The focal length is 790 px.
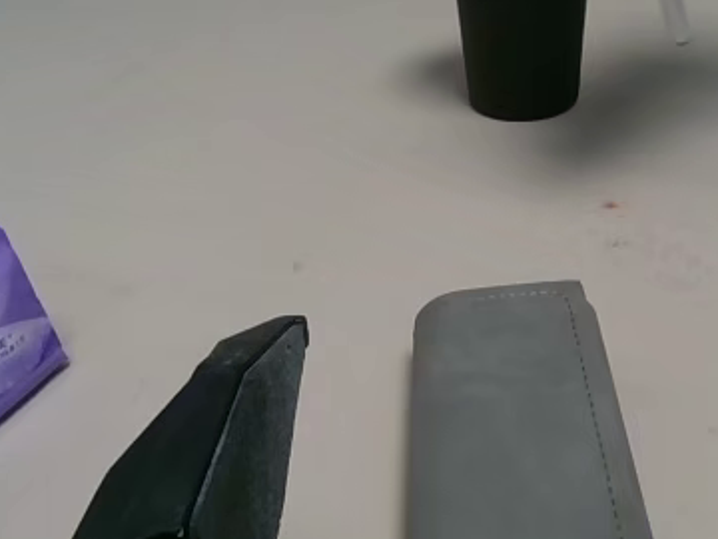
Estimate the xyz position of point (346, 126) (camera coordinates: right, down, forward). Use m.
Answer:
(-0.006, -0.077, 0.425)

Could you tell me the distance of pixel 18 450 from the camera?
0.263 metres

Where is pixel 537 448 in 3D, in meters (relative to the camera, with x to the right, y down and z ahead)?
(0.045, 0.045, 0.193)

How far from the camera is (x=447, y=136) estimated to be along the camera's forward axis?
15.71 inches

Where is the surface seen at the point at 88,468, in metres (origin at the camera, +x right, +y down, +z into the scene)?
(-0.082, 0.061, 0.251)

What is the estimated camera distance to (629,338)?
259 mm

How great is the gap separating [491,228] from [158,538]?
10.36 inches

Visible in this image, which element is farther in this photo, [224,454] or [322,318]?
[322,318]

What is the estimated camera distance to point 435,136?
40.1 centimetres

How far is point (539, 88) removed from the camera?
39.1cm

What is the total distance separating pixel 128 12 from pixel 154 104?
8.32 inches

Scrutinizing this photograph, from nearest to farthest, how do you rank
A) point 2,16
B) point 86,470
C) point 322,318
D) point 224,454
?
point 224,454
point 86,470
point 322,318
point 2,16

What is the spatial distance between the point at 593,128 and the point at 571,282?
0.564ft

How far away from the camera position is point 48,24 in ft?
2.137

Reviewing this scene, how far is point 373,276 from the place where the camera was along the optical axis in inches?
12.21

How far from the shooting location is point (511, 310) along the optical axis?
0.236m

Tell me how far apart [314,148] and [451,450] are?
24.0cm

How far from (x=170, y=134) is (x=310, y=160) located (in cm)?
9.3

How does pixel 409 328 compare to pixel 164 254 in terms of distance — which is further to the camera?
pixel 164 254

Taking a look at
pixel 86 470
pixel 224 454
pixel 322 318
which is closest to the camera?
pixel 224 454

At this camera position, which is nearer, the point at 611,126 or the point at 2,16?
the point at 611,126

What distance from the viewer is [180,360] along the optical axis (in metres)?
0.287
